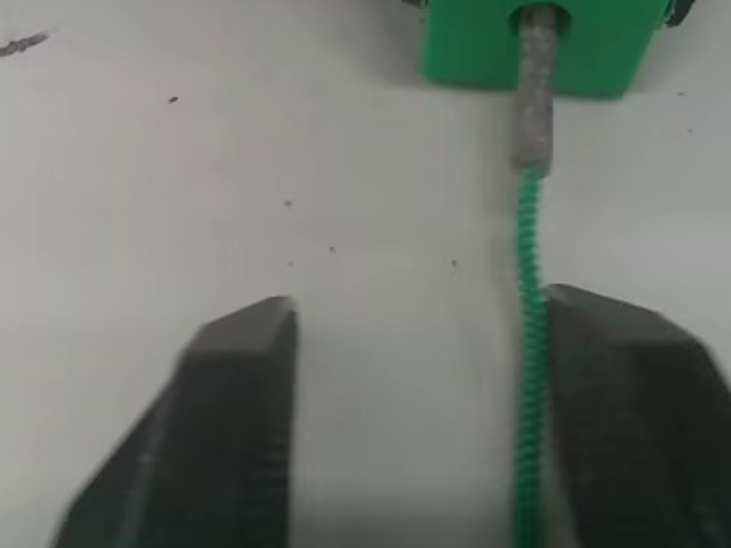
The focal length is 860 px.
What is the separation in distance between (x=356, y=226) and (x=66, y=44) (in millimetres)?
52

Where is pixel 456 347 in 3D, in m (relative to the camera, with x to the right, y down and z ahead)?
(0.010, 0.008, 0.099)

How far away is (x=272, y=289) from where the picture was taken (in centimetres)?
10.3

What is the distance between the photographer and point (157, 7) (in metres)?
0.123

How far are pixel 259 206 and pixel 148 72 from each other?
2.8 cm

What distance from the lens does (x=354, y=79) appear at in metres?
0.116

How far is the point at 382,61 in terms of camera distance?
11.7cm

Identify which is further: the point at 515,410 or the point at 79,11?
the point at 79,11

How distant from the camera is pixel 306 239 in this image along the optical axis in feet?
0.346

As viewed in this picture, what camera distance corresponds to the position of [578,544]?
88 millimetres

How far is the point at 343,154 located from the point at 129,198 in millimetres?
28

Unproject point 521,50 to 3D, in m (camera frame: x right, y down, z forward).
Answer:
(0.019, -0.027, 0.102)

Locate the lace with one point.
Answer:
(528, 354)

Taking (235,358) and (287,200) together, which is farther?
(287,200)

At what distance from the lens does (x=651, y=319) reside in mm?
85

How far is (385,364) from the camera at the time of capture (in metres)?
0.098

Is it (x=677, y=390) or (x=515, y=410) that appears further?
(x=515, y=410)
